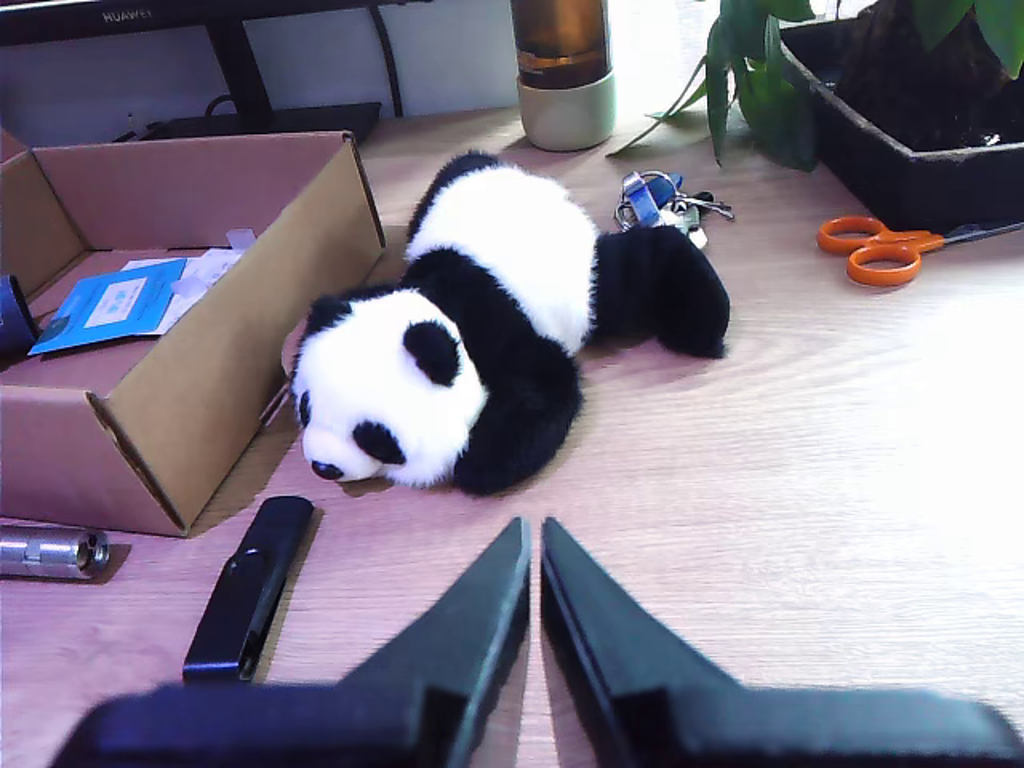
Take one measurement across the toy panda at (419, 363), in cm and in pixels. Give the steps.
Physical span ≈ 16.5 cm
Opposite edges: (303, 437), (633, 228)
Span in the image = √((633 - 303)² + (437 - 228)²) = 391 px
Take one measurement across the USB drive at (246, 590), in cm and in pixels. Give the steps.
Physical span ≈ 2.2 cm
Opposite edges: (217, 578), (279, 604)
Span in the image = √((279 - 217)² + (604 - 578)²) = 67 px
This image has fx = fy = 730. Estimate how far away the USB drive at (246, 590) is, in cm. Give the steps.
Depth = focal length × physical span / span in the image = 730 × 2.2 / 67 = 24.0 cm
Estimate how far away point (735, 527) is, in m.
0.241
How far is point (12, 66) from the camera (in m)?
0.604
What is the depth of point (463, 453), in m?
0.260
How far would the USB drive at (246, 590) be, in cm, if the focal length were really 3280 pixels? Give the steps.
Depth = focal length × physical span / span in the image = 3280 × 2.2 / 67 = 107.7 cm
